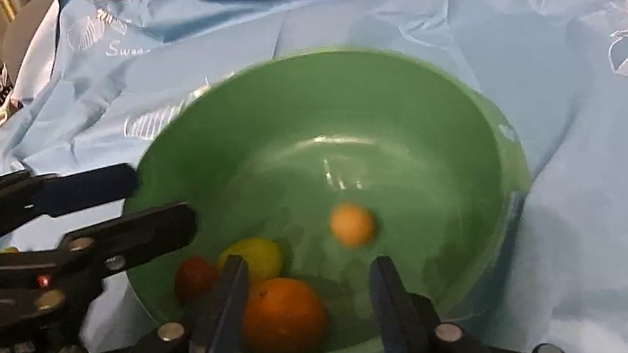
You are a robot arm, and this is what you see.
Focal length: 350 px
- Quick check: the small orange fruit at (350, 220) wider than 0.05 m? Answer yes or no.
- No.
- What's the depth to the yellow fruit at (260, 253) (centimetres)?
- 20 cm.
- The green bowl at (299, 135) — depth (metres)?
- 0.27 m.
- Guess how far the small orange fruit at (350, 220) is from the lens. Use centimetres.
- 21 cm.
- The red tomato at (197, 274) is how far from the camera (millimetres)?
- 171 mm.
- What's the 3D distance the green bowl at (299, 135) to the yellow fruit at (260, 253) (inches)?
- 4 in.
